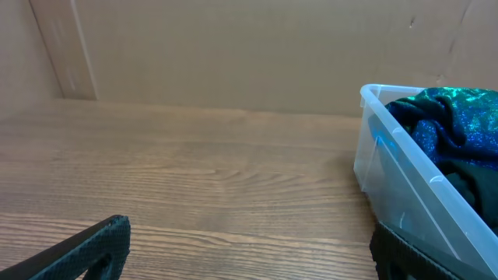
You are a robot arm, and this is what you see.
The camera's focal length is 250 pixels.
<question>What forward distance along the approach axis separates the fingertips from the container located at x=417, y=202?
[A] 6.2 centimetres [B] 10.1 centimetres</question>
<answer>[B]</answer>
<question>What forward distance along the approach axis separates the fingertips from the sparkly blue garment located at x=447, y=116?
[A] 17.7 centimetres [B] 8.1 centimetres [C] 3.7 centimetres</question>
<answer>[A]</answer>
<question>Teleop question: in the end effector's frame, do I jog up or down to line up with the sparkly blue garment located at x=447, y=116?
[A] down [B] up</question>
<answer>[A]</answer>
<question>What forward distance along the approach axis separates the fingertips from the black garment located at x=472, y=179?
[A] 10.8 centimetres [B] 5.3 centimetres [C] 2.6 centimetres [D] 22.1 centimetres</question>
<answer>[A]</answer>
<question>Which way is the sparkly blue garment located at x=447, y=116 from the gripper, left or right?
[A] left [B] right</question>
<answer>[B]</answer>
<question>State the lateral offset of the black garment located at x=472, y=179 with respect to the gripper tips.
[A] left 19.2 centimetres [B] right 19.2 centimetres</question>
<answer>[B]</answer>
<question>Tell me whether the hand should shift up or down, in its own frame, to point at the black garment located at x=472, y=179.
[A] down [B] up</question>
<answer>[A]</answer>
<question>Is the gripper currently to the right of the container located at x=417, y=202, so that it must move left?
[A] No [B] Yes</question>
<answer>[A]</answer>
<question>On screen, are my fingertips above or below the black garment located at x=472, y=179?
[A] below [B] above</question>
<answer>[A]</answer>
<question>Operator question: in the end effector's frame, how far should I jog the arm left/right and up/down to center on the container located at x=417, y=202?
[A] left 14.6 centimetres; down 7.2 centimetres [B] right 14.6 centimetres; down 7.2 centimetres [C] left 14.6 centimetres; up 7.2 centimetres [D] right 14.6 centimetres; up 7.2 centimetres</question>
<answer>[B]</answer>
